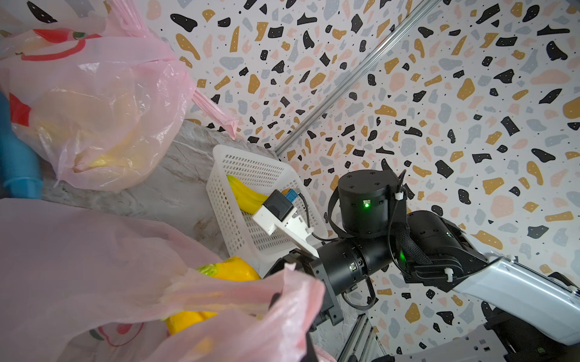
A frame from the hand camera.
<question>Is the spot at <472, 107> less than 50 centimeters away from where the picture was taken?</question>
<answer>no</answer>
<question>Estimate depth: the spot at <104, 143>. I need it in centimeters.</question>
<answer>26.7 centimeters</answer>
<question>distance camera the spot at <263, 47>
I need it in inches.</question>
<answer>21.4 inches</answer>
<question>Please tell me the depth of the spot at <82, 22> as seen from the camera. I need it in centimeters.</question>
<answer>31.1 centimeters</answer>
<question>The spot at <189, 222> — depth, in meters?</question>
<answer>0.410 meters</answer>
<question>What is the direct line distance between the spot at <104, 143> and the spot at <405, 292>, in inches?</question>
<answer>34.7 inches</answer>
